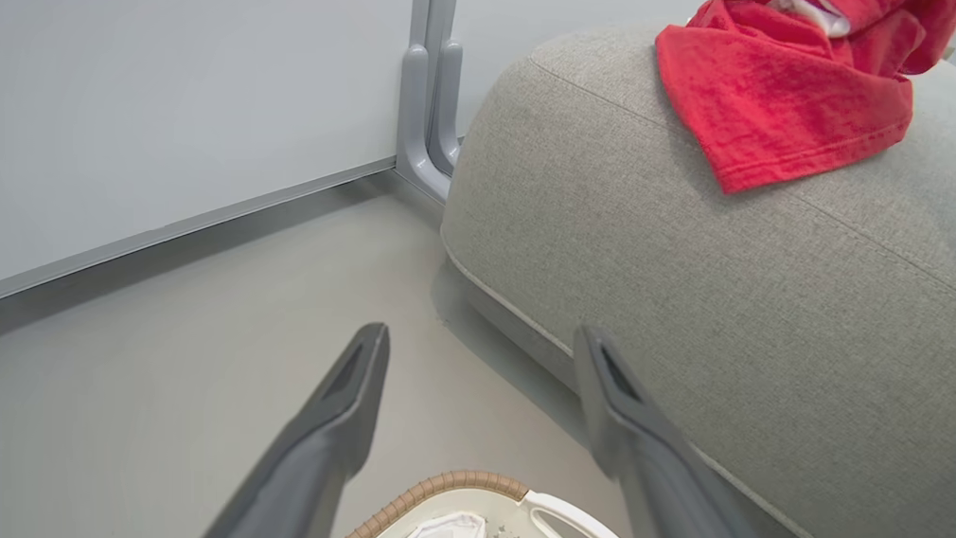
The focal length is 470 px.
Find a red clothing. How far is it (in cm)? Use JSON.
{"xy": [789, 112], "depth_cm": 28.5}
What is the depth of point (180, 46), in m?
0.397
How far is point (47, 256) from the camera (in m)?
0.422
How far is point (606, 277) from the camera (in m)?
0.367
